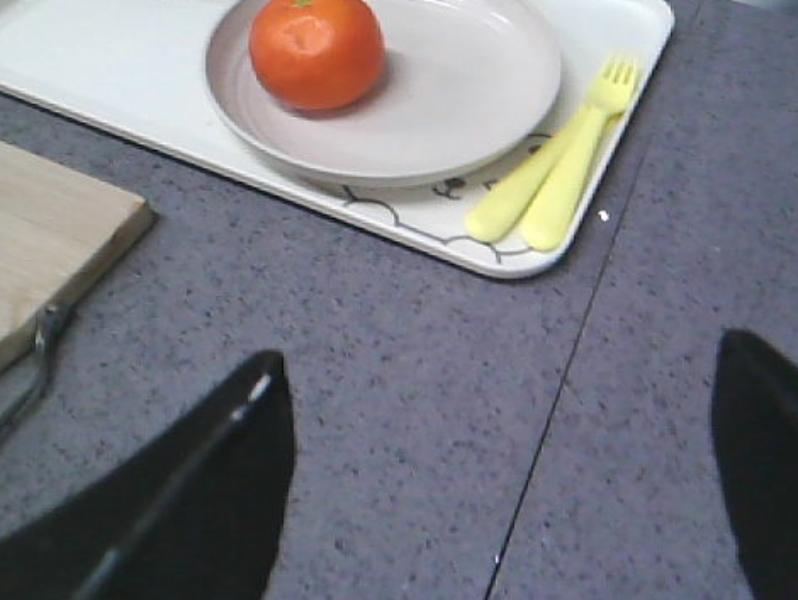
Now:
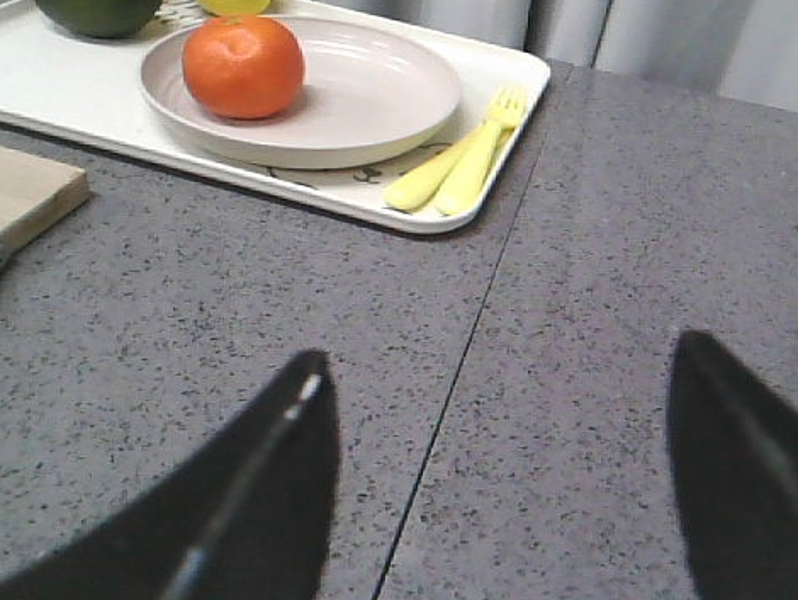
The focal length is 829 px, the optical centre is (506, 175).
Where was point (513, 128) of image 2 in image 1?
[622, 111]
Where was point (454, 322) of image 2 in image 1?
[529, 405]
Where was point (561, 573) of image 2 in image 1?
out of view
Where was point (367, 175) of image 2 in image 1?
[449, 187]
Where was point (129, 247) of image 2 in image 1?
[191, 293]
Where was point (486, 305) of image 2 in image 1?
[567, 380]
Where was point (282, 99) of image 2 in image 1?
[358, 89]
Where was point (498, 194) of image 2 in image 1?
[595, 211]
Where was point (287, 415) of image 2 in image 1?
on the gripper
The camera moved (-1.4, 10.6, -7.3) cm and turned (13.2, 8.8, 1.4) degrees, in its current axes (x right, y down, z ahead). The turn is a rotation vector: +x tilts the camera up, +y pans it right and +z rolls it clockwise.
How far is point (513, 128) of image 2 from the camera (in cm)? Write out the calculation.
Match in image 1: (622, 111)
Lens distortion: small
With the camera's turn undone = (622, 111) rotated by (-13.2, -8.8, -1.4) degrees = (495, 302)
Parallax in y = 302 - 128 = 174 px
Pixels from centre = 302 - 175 = 127 px
Depth = (focal length × move down - pixels from centre × move ahead) / parallax = (829 × 10.6 - 127 × (-7.3)) / 174 = (8787.4 - (-927.1)) / 174 = 9714.5 / 174 = 55.8 cm
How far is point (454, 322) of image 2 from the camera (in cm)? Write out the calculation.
Match in image 1: (529, 405)
Lens distortion: small
With the camera's turn undone = (529, 405) rotated by (-13.2, -8.8, -1.4) degrees = (405, 633)
Parallax in y = 633 - 322 = 311 px
Pixels from centre = 633 - 175 = 458 px
Depth = (focal length × move down - pixels from centre × move ahead) / parallax = (829 × 10.6 - 458 × (-7.3)) / 311 = (8787.4 - (-3343.4)) / 311 = 12130.8 / 311 = 39.0 cm
